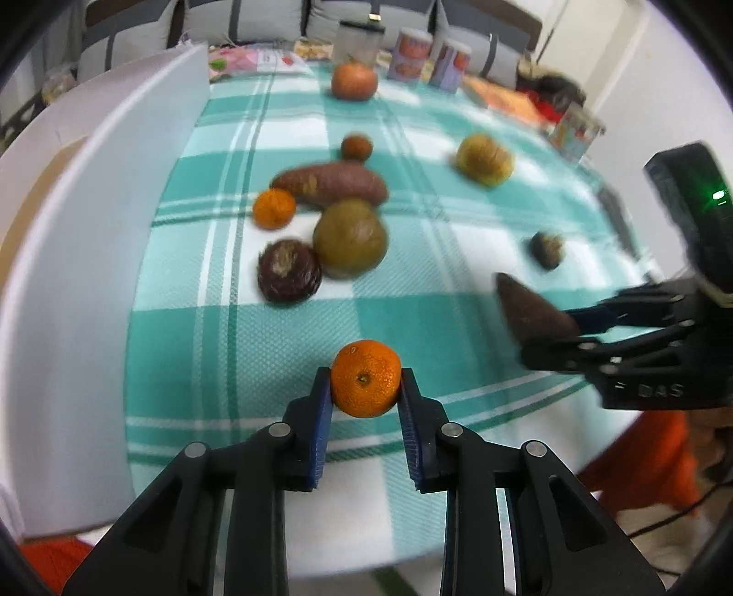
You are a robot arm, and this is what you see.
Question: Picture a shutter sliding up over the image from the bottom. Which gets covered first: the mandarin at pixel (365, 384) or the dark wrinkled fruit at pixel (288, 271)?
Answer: the mandarin

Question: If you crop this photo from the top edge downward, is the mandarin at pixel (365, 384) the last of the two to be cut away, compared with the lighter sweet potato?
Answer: yes

